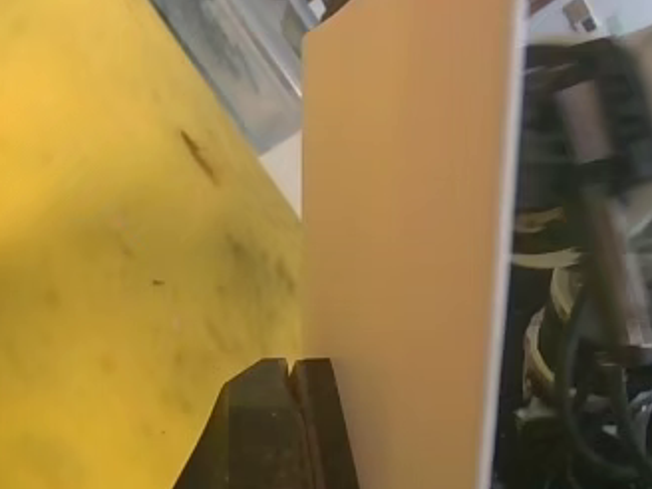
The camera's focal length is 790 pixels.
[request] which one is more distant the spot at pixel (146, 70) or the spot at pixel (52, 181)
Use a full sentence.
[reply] Of the spot at pixel (146, 70) and the spot at pixel (52, 181), the more distant from the viewpoint is the spot at pixel (146, 70).
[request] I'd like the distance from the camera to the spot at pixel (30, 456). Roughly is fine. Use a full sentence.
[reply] The distance between the lens and the spot at pixel (30, 456) is 177 millimetres.
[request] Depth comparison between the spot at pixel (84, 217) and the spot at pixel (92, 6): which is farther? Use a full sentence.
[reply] Of the pair the spot at pixel (84, 217) and the spot at pixel (92, 6), the one farther out is the spot at pixel (92, 6).
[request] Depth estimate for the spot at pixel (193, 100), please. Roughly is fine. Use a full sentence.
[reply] The spot at pixel (193, 100) appears at a camera distance of 430 millimetres.
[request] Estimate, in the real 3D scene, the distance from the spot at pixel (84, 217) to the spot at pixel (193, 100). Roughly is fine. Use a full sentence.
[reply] The actual distance between the spot at pixel (84, 217) and the spot at pixel (193, 100) is close to 183 millimetres.
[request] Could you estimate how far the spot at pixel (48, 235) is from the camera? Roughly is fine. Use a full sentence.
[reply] In camera coordinates, the spot at pixel (48, 235) has a depth of 237 millimetres.
